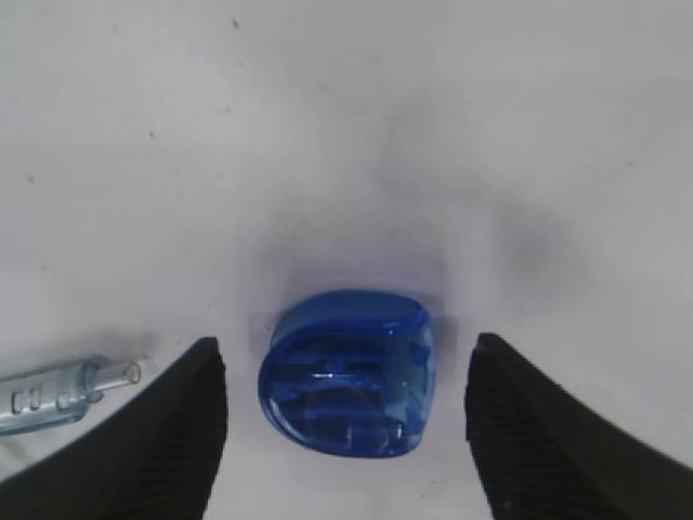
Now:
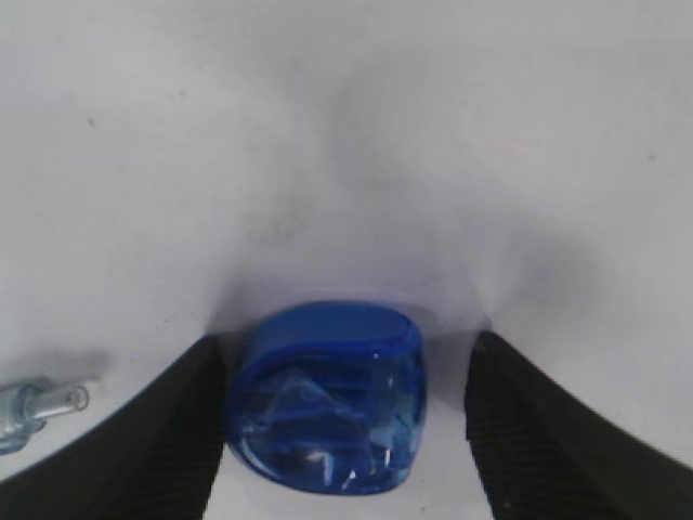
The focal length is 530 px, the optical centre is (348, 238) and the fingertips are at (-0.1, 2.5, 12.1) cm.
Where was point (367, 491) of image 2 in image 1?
[383, 454]
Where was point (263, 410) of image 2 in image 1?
[293, 379]
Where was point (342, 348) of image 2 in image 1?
[361, 323]
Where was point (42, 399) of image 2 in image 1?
[101, 374]
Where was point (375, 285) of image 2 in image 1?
[390, 276]
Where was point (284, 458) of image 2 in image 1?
[311, 424]
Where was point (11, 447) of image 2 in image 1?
[71, 418]
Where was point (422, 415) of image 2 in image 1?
[431, 387]
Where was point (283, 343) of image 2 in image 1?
[310, 319]
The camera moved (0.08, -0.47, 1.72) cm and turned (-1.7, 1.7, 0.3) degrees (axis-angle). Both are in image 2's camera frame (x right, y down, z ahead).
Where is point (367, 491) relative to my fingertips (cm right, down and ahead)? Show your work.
Match in image 1: (383, 454)
Lens distortion: small
Without the rotation = (383, 454) rotated by (1.7, -1.7, -0.3) degrees = (368, 435)
Parallax in y = 435 - 491 = -56 px
Pixels from centre = 435 - 238 = 197 px
Depth = (focal length · move down - pixels from centre · move ahead) / parallax = (530 · (-0.47) - 197 · 1.72) / (-56) = (-249.1 - 338.84) / (-56) = -587.94 / (-56) = 10.5 cm
Right of the camera = (x - centre x) · depth / focal length = (367 - 348) · 10.5 / 530 = 0.4 cm
Down from the camera = (y - centre y) · depth / focal length = (491 - 238) · 10.5 / 530 = 5.0 cm
Offset = (right, down, depth) - fingertips = (0.4, 5.0, 10.5) - (-0.1, 2.5, 12.1) = (0.5, 2.5, -1.6) cm
Between the fingers? maybe
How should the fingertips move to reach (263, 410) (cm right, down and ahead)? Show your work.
Match in image 1: (293, 379)
Lens distortion: small
Without the rotation = (293, 379) rotated by (1.7, -1.7, -0.3) degrees = (278, 363)
Parallax in y = 363 - 410 = -47 px
Pixels from centre = 363 - 238 = 125 px
Depth = (focal length · move down - pixels from centre · move ahead) / parallax = (530 · (-0.47) - 125 · 1.72) / (-47) = (-249.1 - 215) / (-47) = -464.1 / (-47) = 9.9 cm
Right of the camera = (x - centre x) · depth / focal length = (263 - 348) · 9.9 / 530 = -1.6 cm
Down from the camera = (y - centre y) · depth / focal length = (410 - 238) · 9.9 / 530 = 3.2 cm
Offset = (right, down, depth) - fingertips = (-1.6, 3.2, 9.9) - (-0.1, 2.5, 12.1) = (-1.5, 0.7, -2.2) cm
Between the fingers? yes
